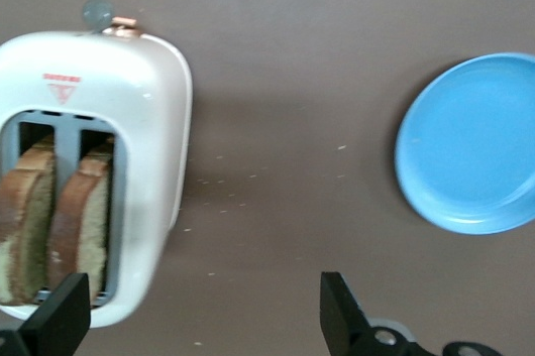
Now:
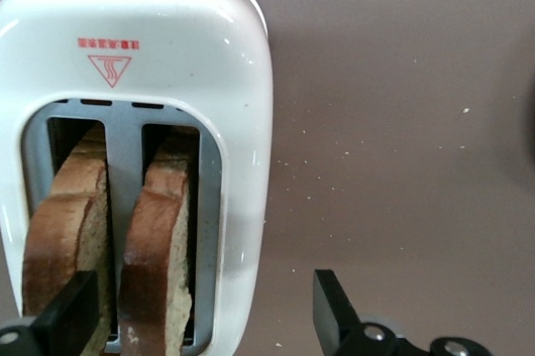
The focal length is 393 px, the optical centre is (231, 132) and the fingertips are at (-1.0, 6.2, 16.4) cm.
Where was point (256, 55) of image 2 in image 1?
[153, 90]
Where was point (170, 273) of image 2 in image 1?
[85, 221]
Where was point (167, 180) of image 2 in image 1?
[92, 166]
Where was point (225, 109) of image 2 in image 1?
[131, 122]
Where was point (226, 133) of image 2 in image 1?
[131, 137]
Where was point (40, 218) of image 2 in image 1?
[6, 179]
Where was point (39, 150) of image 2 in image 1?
[11, 142]
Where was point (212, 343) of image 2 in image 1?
[118, 292]
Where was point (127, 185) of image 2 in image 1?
[67, 169]
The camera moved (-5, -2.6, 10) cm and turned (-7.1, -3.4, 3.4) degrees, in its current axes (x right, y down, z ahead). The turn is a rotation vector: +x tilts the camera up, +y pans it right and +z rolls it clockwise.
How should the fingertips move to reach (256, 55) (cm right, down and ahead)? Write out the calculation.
Match in image 1: (153, 90)
Lens distortion: small
Without the rotation = (153, 90) rotated by (7.1, 3.4, -3.4) degrees = (172, 45)
Disparity in x = 172 - 256 = -84 px
Pixels from centre = 172 - 231 = -59 px
Depth = (focal length * move right - pixels from centre * move ahead) / disparity = (393 * (-5) - (-59) * 10) / (-84) = (-1965 - (-590)) / (-84) = -1375 / (-84) = 16.4 cm
Right of the camera = (x - centre x) * depth / focal length = (256 - 231) * 16.4 / 393 = 1.0 cm
Down from the camera = (y - centre y) * depth / focal length = (55 - 132) * 16.4 / 393 = -3.2 cm
Offset = (right, down, depth) - fingertips = (1.0, -3.2, 16.4) - (-1.0, 6.2, 16.4) = (2.0, -9.4, 0.0) cm
Between the fingers? no
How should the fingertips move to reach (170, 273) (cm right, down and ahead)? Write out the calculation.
Match in image 1: (85, 221)
Lens distortion: small
Without the rotation = (85, 221) rotated by (7.1, 3.4, -3.4) degrees = (118, 177)
Disparity in y = 177 - 273 = -96 px
Pixels from centre = 177 - 132 = 45 px
Depth = (focal length * move down - pixels from centre * move ahead) / disparity = (393 * (-2.6) - 45 * 10) / (-96) = (-1021.8 - 450) / (-96) = -1471.8 / (-96) = 15.3 cm
Right of the camera = (x - centre x) * depth / focal length = (170 - 231) * 15.3 / 393 = -2.4 cm
Down from the camera = (y - centre y) * depth / focal length = (273 - 132) * 15.3 / 393 = 5.5 cm
Offset = (right, down, depth) - fingertips = (-2.4, 5.5, 15.3) - (-1.0, 6.2, 16.4) = (-1.4, -0.7, -1.1) cm
Between the fingers? yes
